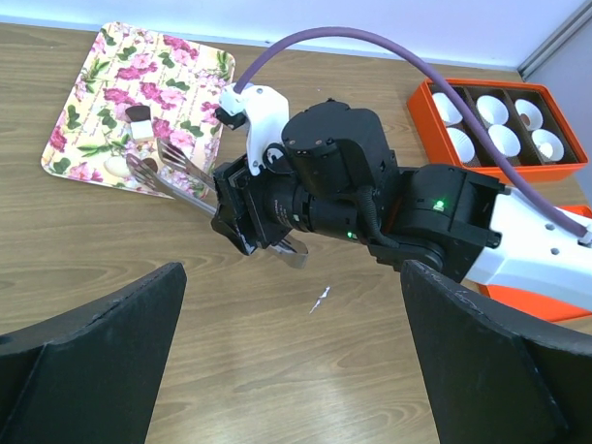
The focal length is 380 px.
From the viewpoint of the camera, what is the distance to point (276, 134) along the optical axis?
34.2cm

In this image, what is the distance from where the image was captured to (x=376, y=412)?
469 mm

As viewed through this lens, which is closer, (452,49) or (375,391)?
(375,391)

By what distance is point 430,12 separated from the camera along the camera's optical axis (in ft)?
2.392

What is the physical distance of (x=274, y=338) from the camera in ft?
1.551

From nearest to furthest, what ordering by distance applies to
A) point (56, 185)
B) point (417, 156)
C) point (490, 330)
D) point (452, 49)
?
point (490, 330), point (56, 185), point (417, 156), point (452, 49)

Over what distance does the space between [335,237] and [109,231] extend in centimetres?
30.5

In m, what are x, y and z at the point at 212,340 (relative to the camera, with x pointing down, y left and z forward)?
(0.142, 0.100, 0.452)

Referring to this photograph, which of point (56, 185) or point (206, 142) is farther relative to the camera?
point (206, 142)

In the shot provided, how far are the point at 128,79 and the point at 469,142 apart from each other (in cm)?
58.3

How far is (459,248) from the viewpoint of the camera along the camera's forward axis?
0.258 metres

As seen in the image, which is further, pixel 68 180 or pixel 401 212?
pixel 68 180

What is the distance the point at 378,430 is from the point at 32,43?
2.377 ft

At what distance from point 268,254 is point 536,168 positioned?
52.0 cm

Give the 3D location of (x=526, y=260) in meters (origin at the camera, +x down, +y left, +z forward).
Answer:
(0.025, -0.152, 0.247)

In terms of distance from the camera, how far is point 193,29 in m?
0.665

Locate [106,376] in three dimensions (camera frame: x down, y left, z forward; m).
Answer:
(0.037, 0.045, 0.090)

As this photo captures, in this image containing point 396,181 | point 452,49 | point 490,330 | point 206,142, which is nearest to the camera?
point 490,330

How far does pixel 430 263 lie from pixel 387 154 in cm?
8.6

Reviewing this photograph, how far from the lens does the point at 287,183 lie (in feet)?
1.143

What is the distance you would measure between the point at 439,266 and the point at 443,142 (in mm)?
438

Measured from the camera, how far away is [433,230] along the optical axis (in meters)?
0.257

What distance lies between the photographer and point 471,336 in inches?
3.53
